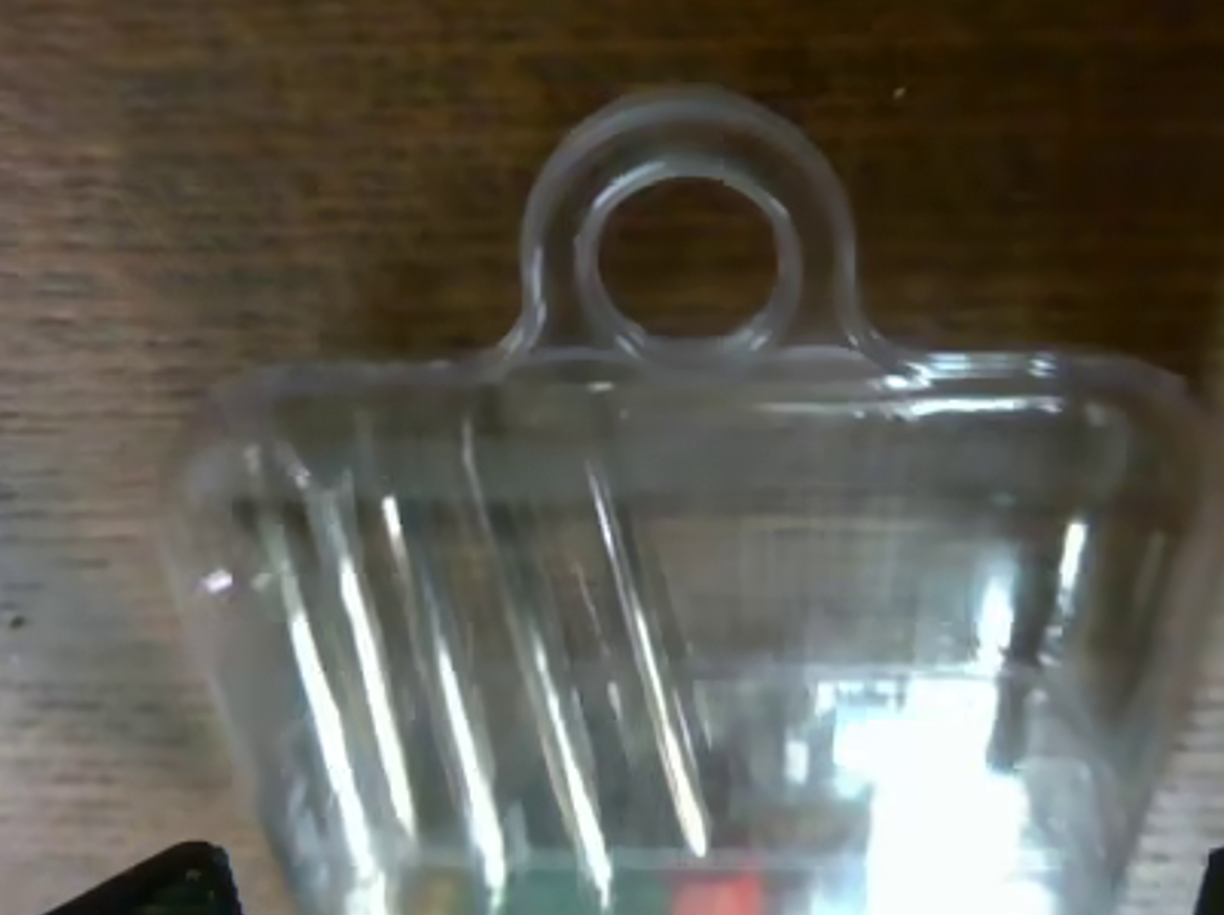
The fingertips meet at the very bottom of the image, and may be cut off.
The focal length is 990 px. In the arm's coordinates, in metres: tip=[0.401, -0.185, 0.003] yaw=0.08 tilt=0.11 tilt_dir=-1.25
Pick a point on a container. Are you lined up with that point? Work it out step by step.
Container: at (697, 623)
Where the gripper would land: (707, 825)
Offset right in the picture ≈ -0.001 m
Offset up in the picture ≈ 0.024 m
Picture right, in the arm's axes = (cos(yaw), sin(yaw)) = (cos(0.08), sin(0.08)) = (0.997, 0.080)
Picture up, in the arm's axes = (-sin(yaw), cos(yaw)) = (-0.080, 0.997)
Move = offset right · picture right + offset up · picture up = -0.001 · (0.997, 0.080) + 0.024 · (-0.080, 0.997) = (-0.003, 0.024) m
Goal = tip + move = (0.401, -0.185) + (-0.003, 0.024) = (0.398, -0.161) m
Distance to move = √((-0.003)² + 0.024²) = 0.024 m
Lined up (within 0.02 m)? 0.024 ≥ 0.02, so no
